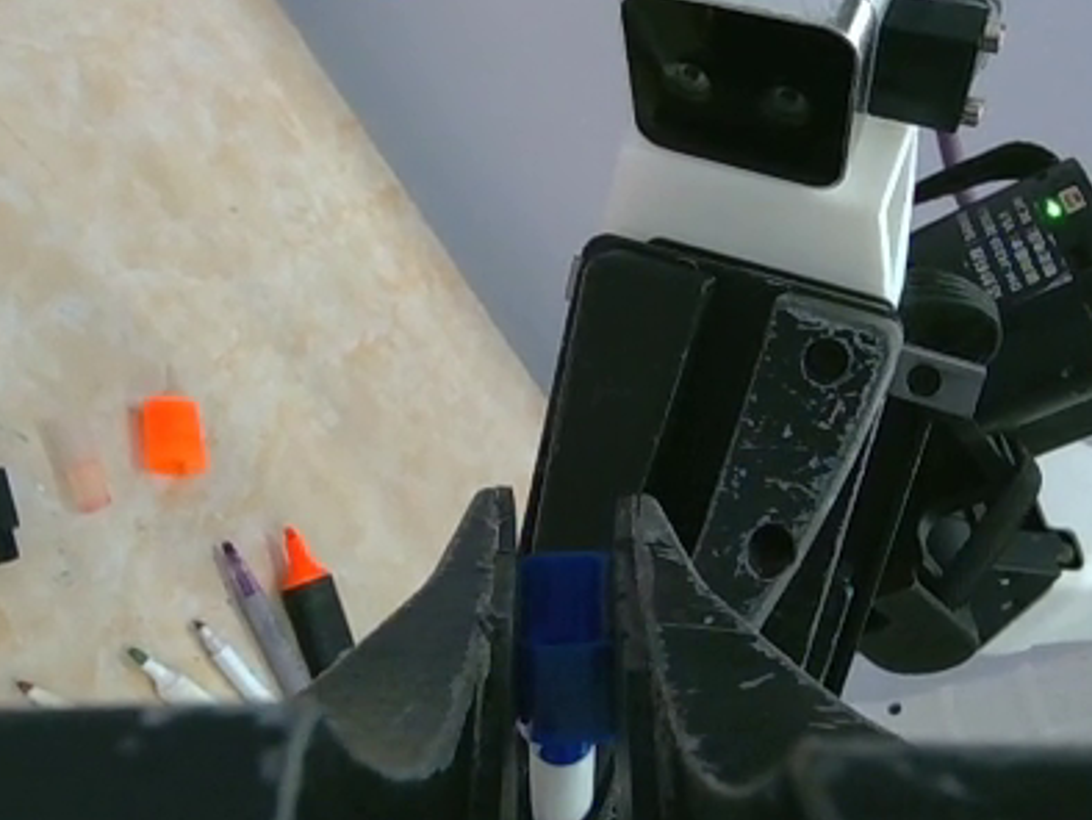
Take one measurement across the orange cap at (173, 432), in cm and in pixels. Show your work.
True size ≈ 3.4 cm
Edges: (173, 397), (173, 475)
Apparent size = 475 - 397 = 78 px
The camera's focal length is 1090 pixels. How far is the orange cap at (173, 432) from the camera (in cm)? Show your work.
Depth = focal length * true size / apparent size = 1090 * 3.4 / 78 = 47.5 cm
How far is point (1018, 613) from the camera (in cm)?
32.2
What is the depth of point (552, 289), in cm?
79.7
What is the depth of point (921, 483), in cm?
30.0
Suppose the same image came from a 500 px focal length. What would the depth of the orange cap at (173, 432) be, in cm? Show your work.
Depth = focal length * true size / apparent size = 500 * 3.4 / 78 = 21.8 cm
